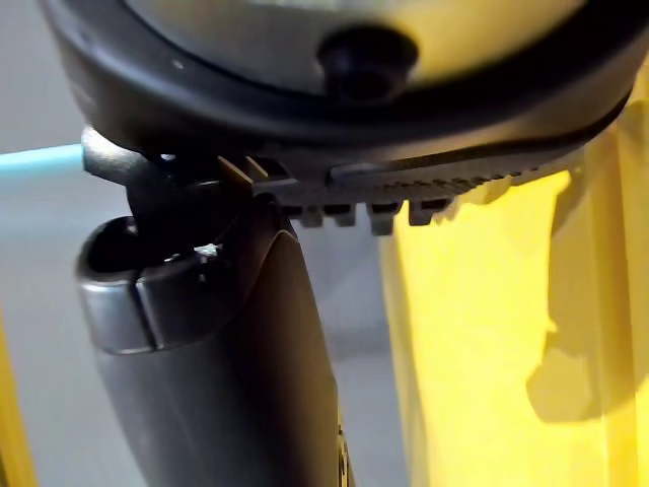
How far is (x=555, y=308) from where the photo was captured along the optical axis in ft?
0.288

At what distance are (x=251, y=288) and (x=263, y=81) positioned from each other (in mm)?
39

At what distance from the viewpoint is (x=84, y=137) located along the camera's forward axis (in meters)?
0.065

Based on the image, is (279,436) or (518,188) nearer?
(279,436)

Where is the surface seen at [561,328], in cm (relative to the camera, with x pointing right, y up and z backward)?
(6.5, -2.3, -8.6)

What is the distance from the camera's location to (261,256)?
0.227ft

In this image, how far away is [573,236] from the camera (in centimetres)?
10.8

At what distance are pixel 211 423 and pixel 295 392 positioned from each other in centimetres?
2.0

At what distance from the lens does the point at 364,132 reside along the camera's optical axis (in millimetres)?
57

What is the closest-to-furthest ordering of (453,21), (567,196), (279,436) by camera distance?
(453,21) < (279,436) < (567,196)

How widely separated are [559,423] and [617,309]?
43 mm

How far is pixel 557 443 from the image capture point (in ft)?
0.312

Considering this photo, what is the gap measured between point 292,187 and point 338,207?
26 mm

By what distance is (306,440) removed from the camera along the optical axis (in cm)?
7.9

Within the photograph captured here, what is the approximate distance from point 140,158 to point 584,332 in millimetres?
117

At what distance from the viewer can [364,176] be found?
0.072 metres

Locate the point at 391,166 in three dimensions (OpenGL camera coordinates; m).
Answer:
(0.014, 0.018, -0.068)

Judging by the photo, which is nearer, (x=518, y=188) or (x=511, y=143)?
(x=511, y=143)

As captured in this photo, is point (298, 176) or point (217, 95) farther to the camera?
point (298, 176)

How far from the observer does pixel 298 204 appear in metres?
0.089

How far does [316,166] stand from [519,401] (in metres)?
0.106

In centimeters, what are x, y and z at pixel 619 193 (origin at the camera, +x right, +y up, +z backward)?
(8.8, 1.7, -9.3)

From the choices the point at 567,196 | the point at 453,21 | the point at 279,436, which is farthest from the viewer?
the point at 567,196
